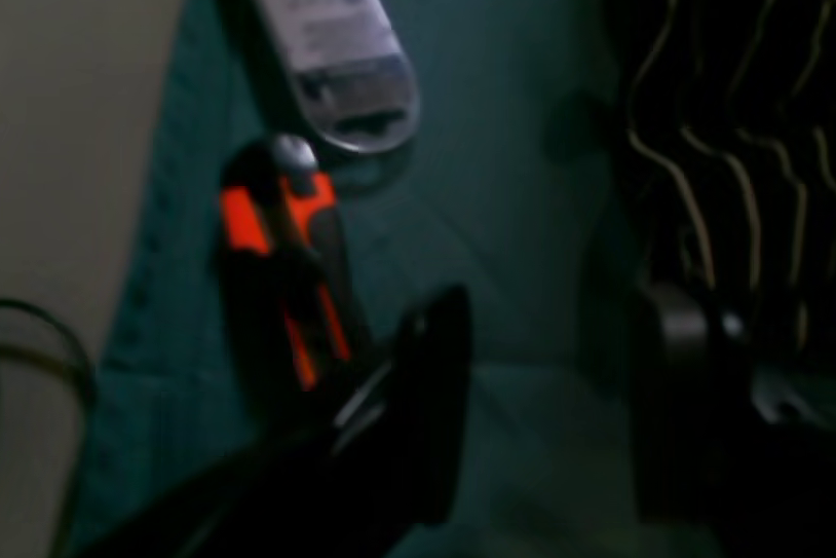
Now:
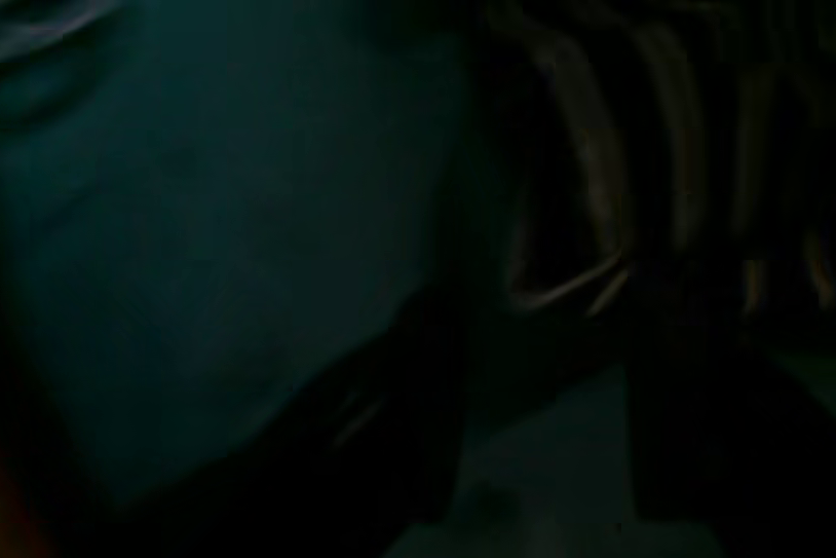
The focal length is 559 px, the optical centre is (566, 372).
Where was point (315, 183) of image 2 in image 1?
[533, 222]
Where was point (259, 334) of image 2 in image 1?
[492, 309]
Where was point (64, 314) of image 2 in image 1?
[388, 282]
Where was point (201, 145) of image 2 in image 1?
[471, 193]
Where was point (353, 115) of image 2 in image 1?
[560, 182]
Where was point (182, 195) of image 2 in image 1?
[458, 221]
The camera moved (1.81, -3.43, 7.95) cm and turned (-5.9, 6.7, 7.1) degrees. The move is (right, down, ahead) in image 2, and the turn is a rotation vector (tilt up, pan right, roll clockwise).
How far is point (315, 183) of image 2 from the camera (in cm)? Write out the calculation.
Match in image 1: (533, 222)
Lens distortion: small
Corrected for the turn = (533, 222) rotated by (5.9, -6.7, -7.1) degrees = (441, 165)
Shift in x = 441 − 315 = 126 px
Pixels from centre = 441 − 566 = -125 px
Depth = (focal length × move right − pixels from centre × move ahead) / shift = (559 × 1.81 − (-125) × 7.95) / 126 = (1011.79 − (-993.75)) / 126 = 2005.54 / 126 = 15.9 cm
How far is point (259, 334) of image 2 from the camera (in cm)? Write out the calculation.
Match in image 1: (492, 309)
Lens distortion: small
Corrected for the turn = (492, 309) rotated by (5.9, -6.7, -7.1) degrees = (411, 262)
Shift in x = 411 − 259 = 152 px
Pixels from centre = 411 − 566 = -155 px
Depth = (focal length × move right − pixels from centre × move ahead) / shift = (559 × 1.81 − (-155) × 7.95) / 152 = (1011.79 − (-1232.25)) / 152 = 2244.04 / 152 = 14.8 cm
